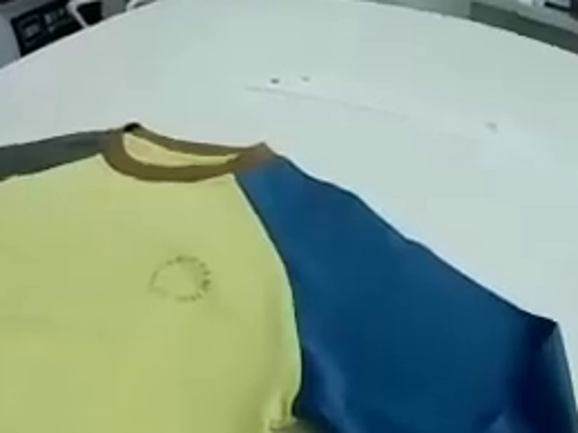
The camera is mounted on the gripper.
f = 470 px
Depth to the blue sleeve at (416, 398), please. Measure in cm.
18.9 centimetres
Depth to the surface at (367, 130), please. Measure in cm.
40.2 centimetres
Depth to the surface at (43, 414), please. Measure in cm.
17.0 centimetres
Depth to the surface at (99, 36), please. Measure in cm.
73.8 centimetres
Depth to the surface at (68, 201), please. Measure in cm.
30.2 centimetres
Depth to the surface at (393, 246), please. Measure in cm.
27.1 centimetres
What is the true 3D distance from the blue sleeve at (416, 398) to the surface at (68, 201)? Measure in cm.
25.4 centimetres
